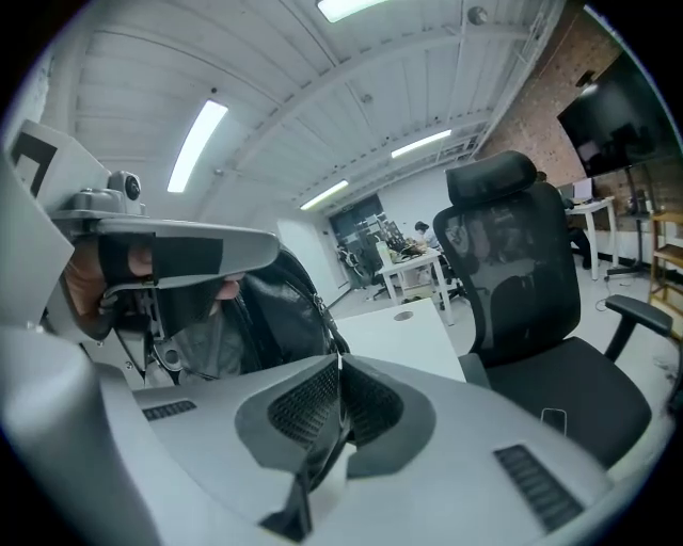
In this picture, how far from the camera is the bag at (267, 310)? Approximately 139 millimeters
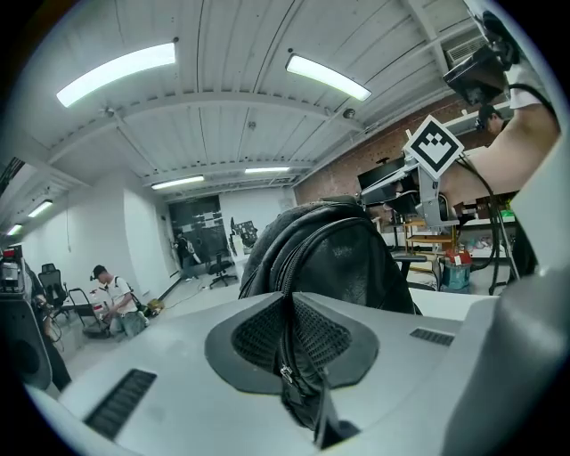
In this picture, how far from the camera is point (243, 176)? Approximately 3887 millimeters
